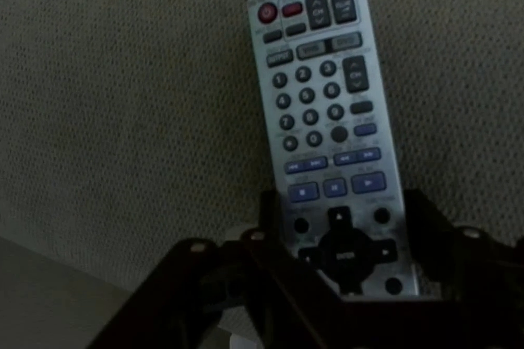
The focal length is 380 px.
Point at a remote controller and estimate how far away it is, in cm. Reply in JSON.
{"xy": [343, 232], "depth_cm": 15.5}
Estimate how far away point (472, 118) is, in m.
0.17
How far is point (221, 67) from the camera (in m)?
0.20
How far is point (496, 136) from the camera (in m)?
0.16
